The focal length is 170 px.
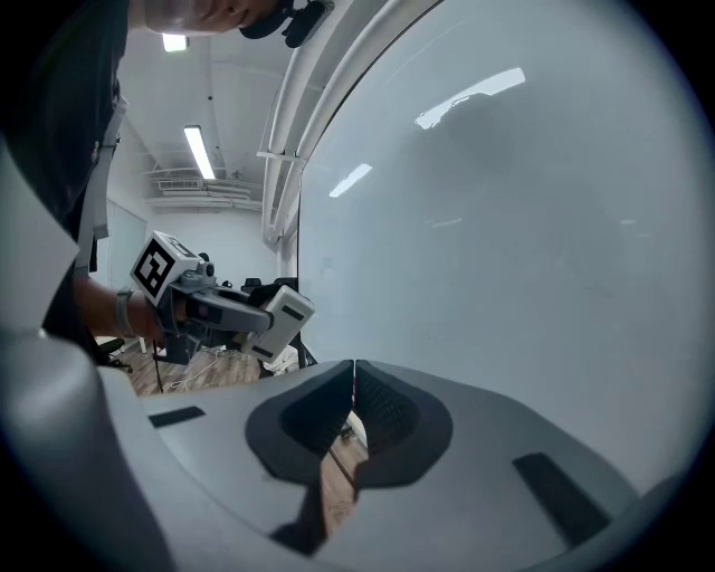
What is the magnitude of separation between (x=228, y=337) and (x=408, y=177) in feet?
1.134

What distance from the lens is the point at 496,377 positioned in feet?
0.424

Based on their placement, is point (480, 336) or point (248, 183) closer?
point (480, 336)

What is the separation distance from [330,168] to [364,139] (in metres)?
0.197

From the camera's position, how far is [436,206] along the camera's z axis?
0.621 feet

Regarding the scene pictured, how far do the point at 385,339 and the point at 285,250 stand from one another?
135.56 inches

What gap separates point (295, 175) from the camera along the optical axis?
1302mm

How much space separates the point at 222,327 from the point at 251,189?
381.3cm

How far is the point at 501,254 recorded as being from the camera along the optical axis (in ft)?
0.431

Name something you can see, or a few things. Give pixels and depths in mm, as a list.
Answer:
- eraser (286, 314): 206 mm
- whiteboard (502, 223): 128 mm

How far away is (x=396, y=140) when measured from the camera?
234 millimetres

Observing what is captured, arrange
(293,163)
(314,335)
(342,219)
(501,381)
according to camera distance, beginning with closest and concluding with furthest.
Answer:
(501,381), (342,219), (314,335), (293,163)

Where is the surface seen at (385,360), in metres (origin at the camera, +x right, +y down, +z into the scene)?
(0.049, 0.135, 0.275)

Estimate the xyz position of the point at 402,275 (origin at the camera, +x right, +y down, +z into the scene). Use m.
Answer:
(0.066, -0.010, 0.242)

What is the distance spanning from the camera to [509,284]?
126 millimetres

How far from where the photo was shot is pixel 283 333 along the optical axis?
21.0 cm

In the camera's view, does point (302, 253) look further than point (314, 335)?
Yes

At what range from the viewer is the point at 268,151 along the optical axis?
0.931 meters
